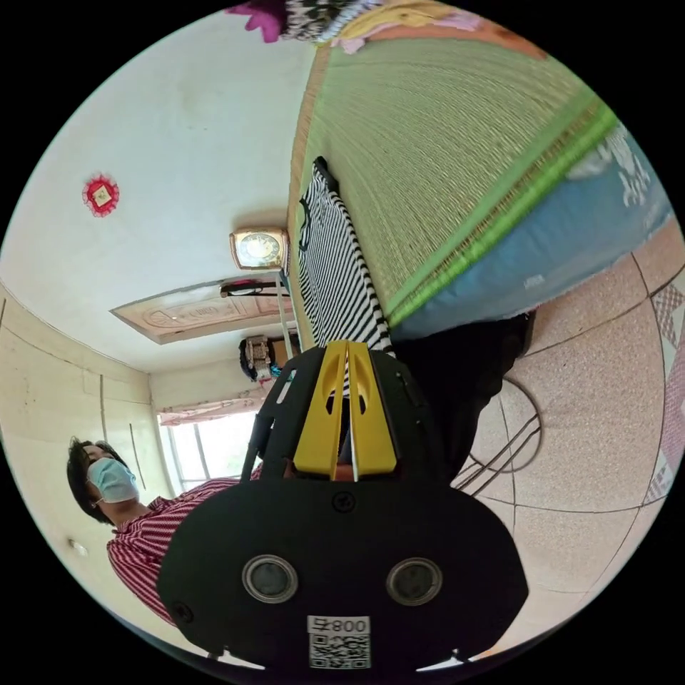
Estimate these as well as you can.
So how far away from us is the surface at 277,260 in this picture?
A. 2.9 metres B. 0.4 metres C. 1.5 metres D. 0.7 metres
C
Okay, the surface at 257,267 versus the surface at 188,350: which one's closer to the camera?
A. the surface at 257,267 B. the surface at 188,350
A
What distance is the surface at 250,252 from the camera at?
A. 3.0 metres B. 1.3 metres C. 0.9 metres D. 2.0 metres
B
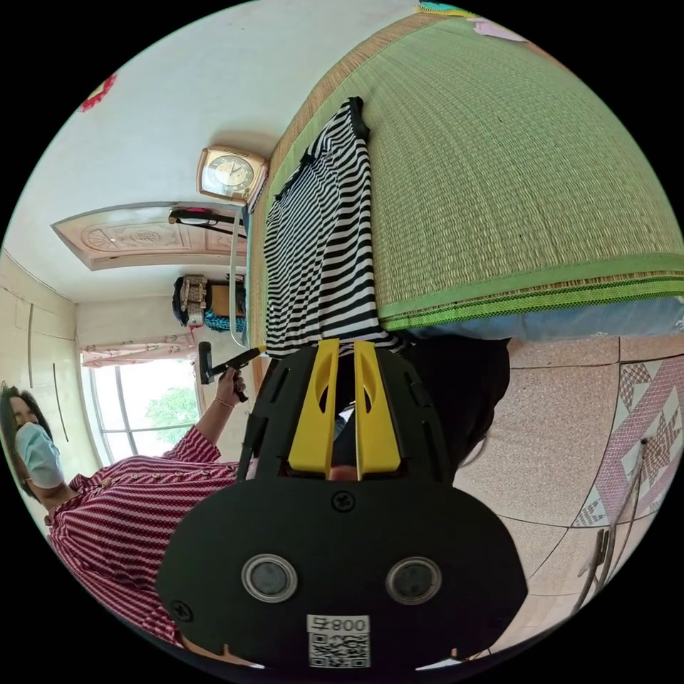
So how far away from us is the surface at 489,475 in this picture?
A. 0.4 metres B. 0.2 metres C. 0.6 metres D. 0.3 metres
C
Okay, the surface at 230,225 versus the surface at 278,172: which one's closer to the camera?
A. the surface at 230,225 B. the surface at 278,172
B
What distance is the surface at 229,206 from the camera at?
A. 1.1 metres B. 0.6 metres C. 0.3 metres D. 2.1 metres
A
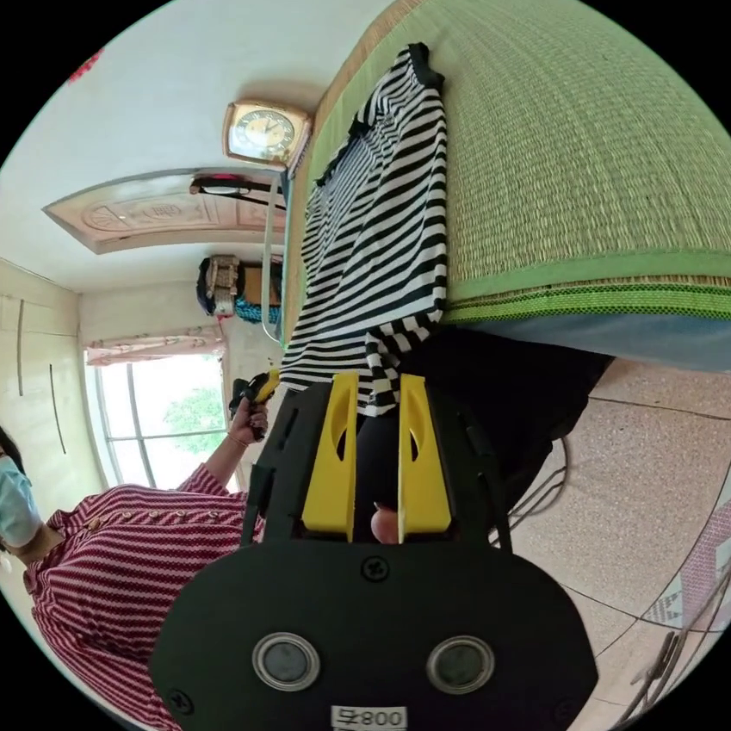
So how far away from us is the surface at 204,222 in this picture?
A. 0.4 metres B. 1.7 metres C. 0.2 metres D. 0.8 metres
B
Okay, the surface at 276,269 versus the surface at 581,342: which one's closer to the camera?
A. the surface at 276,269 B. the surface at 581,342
B
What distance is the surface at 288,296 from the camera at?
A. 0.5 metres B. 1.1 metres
B
